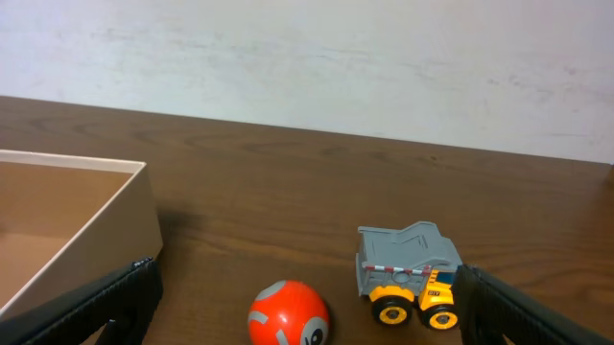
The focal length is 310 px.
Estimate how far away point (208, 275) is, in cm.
29.7
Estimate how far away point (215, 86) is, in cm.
58.1
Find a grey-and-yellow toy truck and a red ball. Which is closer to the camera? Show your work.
Grey-and-yellow toy truck: pixel (408, 259), depth ≈ 24.7 cm
Red ball: pixel (289, 314), depth ≈ 20.9 cm
Comparison: 20.9 < 24.7
Closer to the camera: red ball
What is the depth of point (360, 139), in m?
0.594
